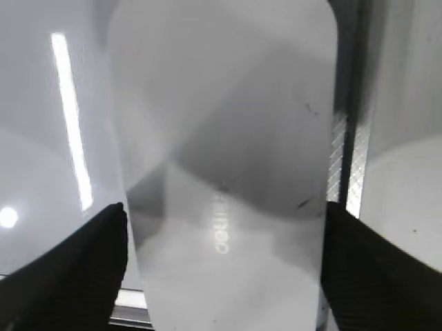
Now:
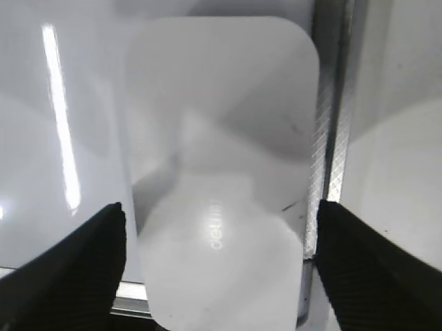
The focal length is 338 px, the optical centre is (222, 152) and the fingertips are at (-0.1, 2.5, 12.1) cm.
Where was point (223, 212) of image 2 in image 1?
[228, 211]
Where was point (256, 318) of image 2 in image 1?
out of view
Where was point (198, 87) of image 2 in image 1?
[195, 68]
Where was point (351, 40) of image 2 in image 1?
[373, 8]
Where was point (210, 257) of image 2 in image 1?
[215, 262]
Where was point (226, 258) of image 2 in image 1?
[233, 263]
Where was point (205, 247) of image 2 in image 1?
[210, 251]
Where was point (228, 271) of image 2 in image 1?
[236, 277]
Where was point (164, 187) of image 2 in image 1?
[161, 190]
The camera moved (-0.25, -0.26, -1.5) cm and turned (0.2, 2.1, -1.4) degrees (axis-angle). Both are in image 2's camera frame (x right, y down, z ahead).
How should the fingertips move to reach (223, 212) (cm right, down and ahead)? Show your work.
Same point in image 1: (228, 211)
Lens distortion: small
Corrected for the turn = (228, 211) rotated by (-0.2, -2.1, 1.4) degrees = (214, 212)
Shift in x = 214 - 223 = -9 px, too small to triangulate
Depth by eye ≈ 11.5 cm
Right of the camera = (x - centre x) * depth / focal length = (223 - 222) * 11.5 / 338 = 0.0 cm
Down from the camera = (y - centre y) * depth / focal length = (212 - 152) * 11.5 / 338 = 2.0 cm
Offset = (right, down, depth) - fingertips = (0.0, 2.0, 11.5) - (-0.1, 2.5, 12.1) = (0.1, -0.5, -0.6) cm
Would the fingertips close on that exact spot? yes
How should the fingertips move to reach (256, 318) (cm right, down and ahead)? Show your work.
Same point in image 1: out of view, so can't triangulate
Depth by eye ≈ 13.5 cm
Right of the camera = (x - centre x) * depth / focal length = (256 - 222) * 13.5 / 338 = 1.4 cm
Down from the camera = (y - centre y) * depth / focal length = (318 - 152) * 13.5 / 338 = 6.6 cm
Offset = (right, down, depth) - fingertips = (1.4, 6.6, 13.5) - (-0.1, 2.5, 12.1) = (1.5, 4.1, 1.4) cm
Would the fingertips close on that exact spot? no
